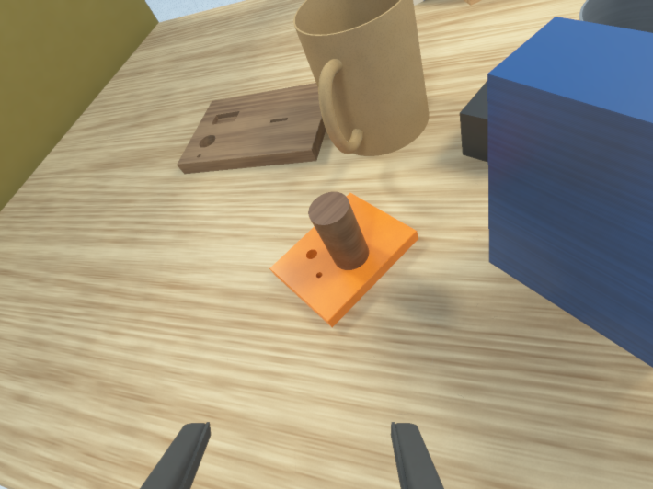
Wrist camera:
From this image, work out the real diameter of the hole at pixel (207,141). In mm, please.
20
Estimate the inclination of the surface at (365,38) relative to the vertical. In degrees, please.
0
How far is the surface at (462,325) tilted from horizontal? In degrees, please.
0
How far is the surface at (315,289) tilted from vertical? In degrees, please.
90
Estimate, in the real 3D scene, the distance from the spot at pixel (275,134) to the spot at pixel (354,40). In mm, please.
150
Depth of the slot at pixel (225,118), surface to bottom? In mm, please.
6
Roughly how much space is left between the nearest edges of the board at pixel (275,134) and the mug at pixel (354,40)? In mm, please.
13
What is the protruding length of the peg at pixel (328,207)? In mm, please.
54
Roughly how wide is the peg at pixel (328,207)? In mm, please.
27
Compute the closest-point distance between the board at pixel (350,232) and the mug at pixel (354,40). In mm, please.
32
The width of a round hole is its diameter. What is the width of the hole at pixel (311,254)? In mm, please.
9
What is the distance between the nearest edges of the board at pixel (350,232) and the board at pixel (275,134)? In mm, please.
70
